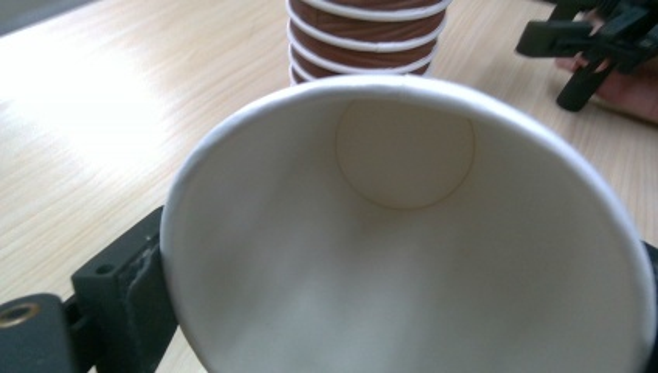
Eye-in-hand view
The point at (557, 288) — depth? 0.063 metres
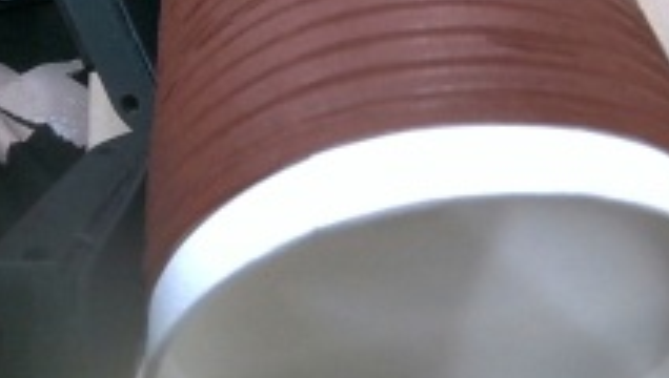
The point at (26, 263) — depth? 0.062 metres
